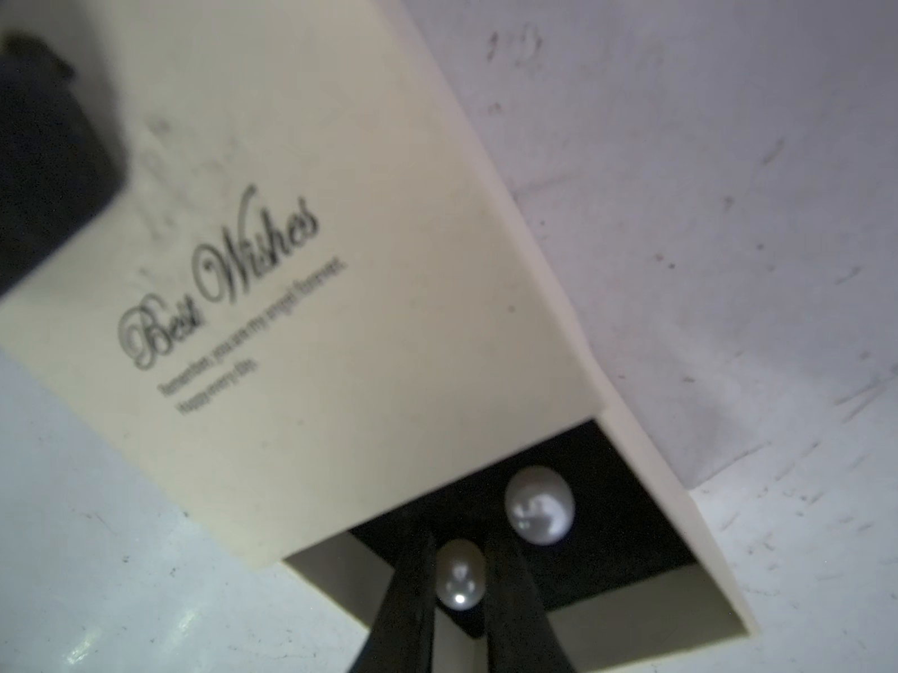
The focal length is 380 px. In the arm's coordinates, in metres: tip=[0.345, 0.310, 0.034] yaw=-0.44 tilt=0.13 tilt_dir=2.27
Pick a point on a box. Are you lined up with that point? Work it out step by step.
Box: pixel (303, 326)
Going straight down, the gripper lands at: (458, 545)
Gap right in the image ≈ -0.021 m
Gap up in the image ≈ 0.063 m
Image right, in the arm's axes = (cos(yaw), sin(yaw)) = (cos(-0.44), sin(-0.44)) = (0.905, -0.426)
Image up, in the arm's axes = (-sin(yaw), cos(yaw)) = (0.426, 0.905)
Move = gap right * image right + gap up * image up = -0.021 * (0.905, -0.426) + 0.063 * (0.426, 0.905) = (0.008, 0.066) m
New position = tip + move = (0.345, 0.310) + (0.008, 0.066) = (0.353, 0.376) m
Length of the move = sqrt(0.008^2 + 0.066^2) = 0.066 m
Lined up (within 0.02 m)? 0.066 >= 0.02, so no
